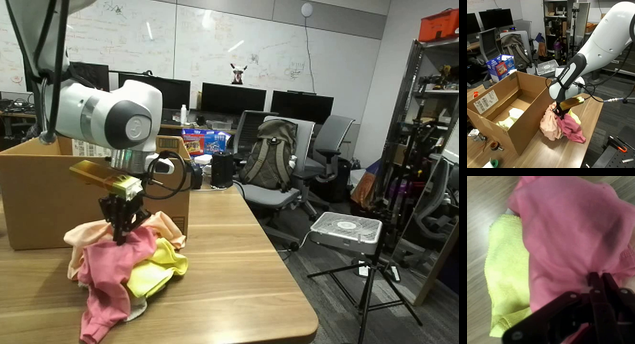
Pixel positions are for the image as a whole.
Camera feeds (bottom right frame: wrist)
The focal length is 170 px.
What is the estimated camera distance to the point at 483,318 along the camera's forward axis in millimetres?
286

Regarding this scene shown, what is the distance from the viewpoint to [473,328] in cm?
29.0

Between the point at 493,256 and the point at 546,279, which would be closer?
the point at 546,279

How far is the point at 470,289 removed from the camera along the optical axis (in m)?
0.277

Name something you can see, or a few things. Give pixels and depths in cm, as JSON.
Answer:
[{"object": "pink shirt", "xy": [565, 229], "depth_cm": 17.0}, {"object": "yellow towel", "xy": [507, 269], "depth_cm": 21.3}]

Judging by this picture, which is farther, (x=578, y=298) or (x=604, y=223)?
(x=604, y=223)

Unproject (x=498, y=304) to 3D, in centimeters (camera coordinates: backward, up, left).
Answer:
(-22.5, -5.7, 6.5)

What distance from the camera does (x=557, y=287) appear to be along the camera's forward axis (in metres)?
0.164

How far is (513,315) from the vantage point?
21.5 centimetres

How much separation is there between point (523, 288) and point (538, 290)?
5.4 centimetres

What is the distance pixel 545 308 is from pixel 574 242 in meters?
0.080

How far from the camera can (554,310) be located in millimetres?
104

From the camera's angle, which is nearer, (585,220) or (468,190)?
(585,220)

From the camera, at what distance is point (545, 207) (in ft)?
0.577

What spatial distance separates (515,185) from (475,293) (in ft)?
0.565

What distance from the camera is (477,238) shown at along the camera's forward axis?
261 millimetres

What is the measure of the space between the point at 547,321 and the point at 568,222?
105mm

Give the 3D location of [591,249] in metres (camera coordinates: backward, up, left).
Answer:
(-0.164, 0.010, -0.040)
